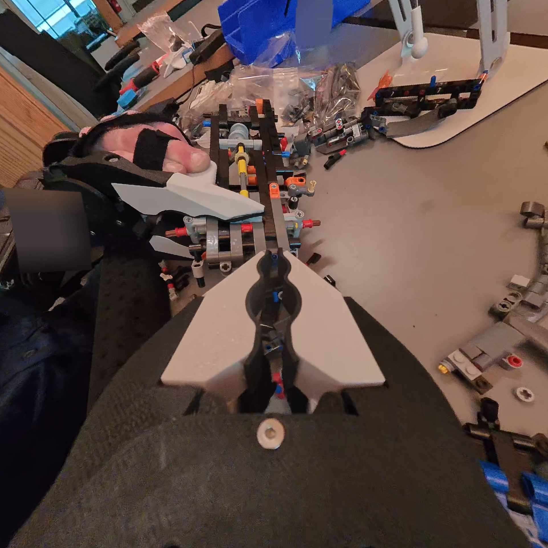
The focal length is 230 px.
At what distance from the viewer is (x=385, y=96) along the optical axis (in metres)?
0.279

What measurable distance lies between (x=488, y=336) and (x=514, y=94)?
10.30 inches

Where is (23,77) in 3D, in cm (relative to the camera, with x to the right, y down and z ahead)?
(-323.8, -253.2, 296.1)

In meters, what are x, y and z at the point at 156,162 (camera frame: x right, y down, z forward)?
(-0.084, -0.080, 0.164)

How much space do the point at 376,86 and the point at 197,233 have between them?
0.348 meters

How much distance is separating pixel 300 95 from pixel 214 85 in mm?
425

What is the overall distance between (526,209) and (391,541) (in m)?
0.228

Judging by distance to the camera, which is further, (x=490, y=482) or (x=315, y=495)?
(x=490, y=482)

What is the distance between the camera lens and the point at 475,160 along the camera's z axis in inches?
8.56

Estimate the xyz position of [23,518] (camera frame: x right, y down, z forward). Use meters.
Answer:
(-0.289, 0.282, 0.265)

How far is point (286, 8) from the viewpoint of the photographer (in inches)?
16.09

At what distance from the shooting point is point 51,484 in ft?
0.933

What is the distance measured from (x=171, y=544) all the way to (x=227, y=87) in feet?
1.806

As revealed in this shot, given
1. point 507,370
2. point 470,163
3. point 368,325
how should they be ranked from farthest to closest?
1. point 470,163
2. point 507,370
3. point 368,325

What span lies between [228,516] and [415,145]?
12.57 inches

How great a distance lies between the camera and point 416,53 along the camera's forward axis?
0.165 meters

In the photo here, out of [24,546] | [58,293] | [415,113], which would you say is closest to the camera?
[24,546]

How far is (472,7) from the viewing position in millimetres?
335

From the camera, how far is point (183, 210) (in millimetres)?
162

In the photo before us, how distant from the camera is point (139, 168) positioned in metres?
0.148

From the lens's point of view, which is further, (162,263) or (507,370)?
(162,263)

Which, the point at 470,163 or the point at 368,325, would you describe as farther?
the point at 470,163

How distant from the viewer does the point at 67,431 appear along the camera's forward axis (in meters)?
0.296
